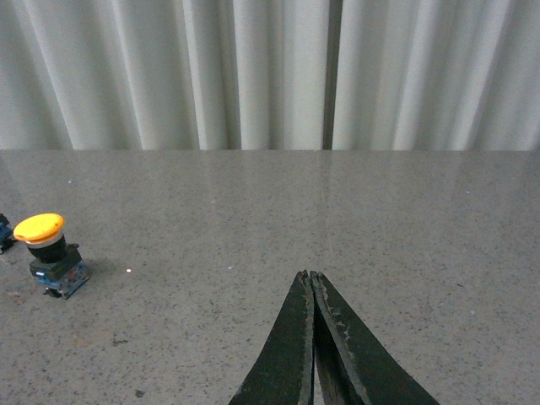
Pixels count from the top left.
In terms of distance from the camera, does pixel (211,132) exceed pixel (433,236)? Answer yes or no.
Yes.
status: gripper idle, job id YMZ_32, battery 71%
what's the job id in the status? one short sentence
The job id is YMZ_32.
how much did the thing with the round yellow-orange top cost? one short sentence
The photo can't tell me what it cost.
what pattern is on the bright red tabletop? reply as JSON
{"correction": "the tabletop is grey, not bright red", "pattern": "fine speckles"}
How far is the yellow button at (47,253) from where the picture was taken?
30.1 centimetres.
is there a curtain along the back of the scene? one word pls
Yes
What's the length of the vector from pixel (16,301) to the yellow button at (47,253)?
7.0 centimetres.
